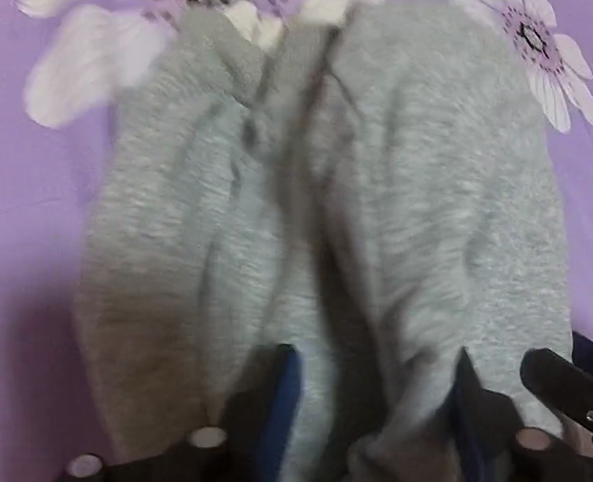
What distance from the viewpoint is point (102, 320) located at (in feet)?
0.449

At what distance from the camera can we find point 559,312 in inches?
6.07

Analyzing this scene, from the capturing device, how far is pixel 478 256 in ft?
0.446

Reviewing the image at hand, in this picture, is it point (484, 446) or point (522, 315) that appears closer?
point (484, 446)

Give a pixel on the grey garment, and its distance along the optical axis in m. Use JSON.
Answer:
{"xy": [319, 212], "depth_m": 0.142}

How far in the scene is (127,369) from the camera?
0.438ft

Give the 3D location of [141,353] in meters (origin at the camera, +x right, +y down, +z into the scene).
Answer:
(-0.054, 0.037, 0.135)

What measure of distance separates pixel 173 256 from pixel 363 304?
68mm

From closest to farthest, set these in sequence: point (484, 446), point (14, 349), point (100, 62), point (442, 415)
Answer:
1. point (484, 446)
2. point (442, 415)
3. point (14, 349)
4. point (100, 62)

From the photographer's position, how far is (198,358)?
13.7cm

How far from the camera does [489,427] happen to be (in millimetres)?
77

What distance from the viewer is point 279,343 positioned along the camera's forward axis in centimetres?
13.2

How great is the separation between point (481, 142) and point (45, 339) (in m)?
0.178

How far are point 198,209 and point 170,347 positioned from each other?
0.049m

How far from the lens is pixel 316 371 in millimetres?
130

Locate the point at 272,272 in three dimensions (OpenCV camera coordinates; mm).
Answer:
(-8, 10, 142)

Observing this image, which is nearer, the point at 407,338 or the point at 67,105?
the point at 407,338

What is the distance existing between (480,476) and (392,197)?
0.088 m
